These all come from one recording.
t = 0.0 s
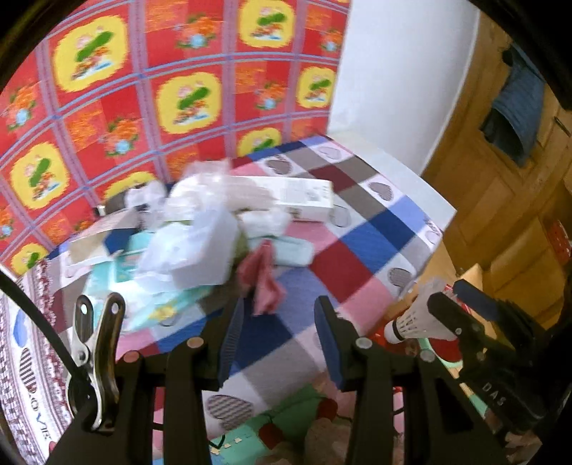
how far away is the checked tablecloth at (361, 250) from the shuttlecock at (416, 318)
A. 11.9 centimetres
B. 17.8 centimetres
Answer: B
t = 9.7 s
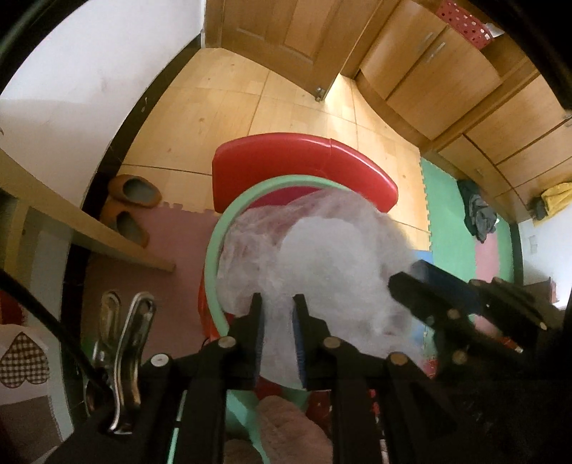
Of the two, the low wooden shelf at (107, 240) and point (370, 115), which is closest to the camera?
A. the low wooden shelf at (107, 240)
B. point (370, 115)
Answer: A
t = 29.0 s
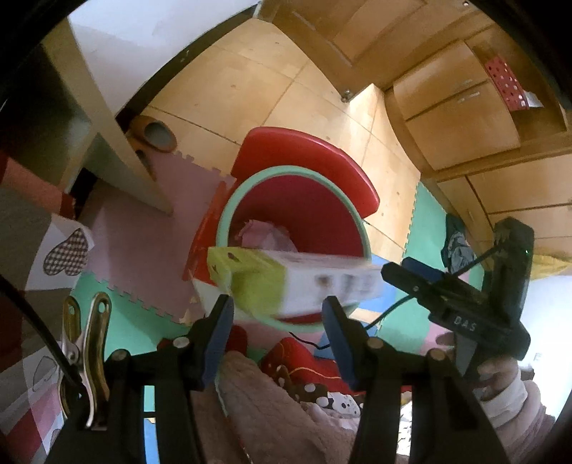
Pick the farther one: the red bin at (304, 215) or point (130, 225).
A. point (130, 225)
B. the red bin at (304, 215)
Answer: A
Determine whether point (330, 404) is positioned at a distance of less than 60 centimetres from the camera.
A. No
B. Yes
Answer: B
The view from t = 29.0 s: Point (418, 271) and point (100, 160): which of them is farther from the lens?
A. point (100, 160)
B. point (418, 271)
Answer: A
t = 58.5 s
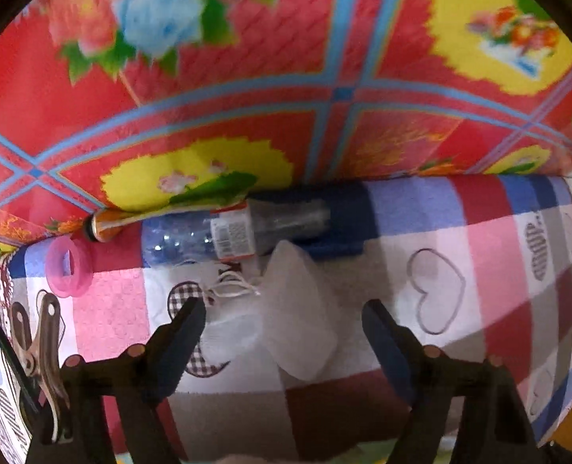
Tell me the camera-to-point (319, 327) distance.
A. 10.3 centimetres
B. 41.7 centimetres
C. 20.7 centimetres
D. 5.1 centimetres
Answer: A
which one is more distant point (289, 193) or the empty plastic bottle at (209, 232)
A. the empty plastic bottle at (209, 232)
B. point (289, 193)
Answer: B
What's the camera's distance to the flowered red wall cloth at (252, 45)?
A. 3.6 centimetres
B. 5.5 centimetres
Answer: B
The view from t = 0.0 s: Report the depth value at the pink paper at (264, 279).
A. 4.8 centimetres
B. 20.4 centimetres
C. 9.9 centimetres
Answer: B
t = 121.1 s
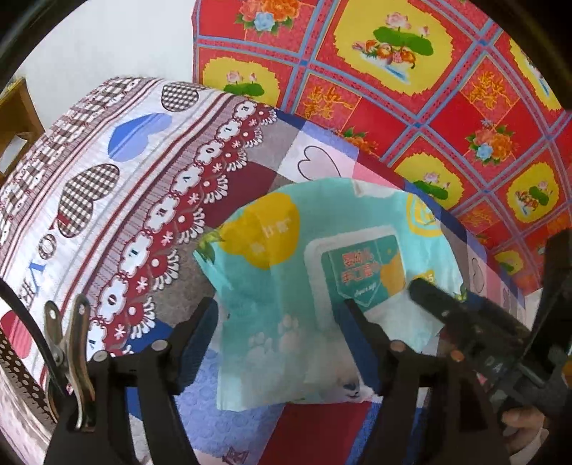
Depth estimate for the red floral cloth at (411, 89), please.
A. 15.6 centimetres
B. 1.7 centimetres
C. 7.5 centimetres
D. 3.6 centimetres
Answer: A
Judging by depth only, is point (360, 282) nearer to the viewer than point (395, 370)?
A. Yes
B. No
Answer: B
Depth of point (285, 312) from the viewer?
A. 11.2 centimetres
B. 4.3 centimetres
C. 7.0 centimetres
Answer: A
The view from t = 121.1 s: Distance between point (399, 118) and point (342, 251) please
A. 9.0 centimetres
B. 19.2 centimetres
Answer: B
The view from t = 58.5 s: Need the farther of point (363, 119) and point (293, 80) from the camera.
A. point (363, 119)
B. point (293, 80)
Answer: A
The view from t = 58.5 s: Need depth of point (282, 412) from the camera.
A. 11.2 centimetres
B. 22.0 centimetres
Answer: A
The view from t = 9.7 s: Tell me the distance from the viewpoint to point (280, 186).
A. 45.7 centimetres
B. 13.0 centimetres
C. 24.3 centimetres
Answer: C
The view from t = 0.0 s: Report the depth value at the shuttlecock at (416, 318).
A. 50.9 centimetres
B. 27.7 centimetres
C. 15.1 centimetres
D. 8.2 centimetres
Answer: C
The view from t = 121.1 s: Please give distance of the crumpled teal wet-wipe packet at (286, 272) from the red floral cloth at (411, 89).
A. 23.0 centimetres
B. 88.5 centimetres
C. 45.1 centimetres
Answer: A
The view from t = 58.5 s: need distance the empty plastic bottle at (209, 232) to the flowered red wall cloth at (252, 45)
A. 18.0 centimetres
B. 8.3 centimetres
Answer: B
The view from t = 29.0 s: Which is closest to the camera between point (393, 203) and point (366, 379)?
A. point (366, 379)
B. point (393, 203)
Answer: A
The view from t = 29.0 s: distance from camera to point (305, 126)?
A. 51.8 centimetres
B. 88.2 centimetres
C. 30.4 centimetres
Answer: B
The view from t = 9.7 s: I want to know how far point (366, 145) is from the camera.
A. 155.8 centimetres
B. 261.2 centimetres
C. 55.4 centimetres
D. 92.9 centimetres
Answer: D
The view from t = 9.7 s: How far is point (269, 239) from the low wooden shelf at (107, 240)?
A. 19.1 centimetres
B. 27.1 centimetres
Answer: B
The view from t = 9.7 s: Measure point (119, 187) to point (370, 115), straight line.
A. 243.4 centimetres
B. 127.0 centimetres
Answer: B
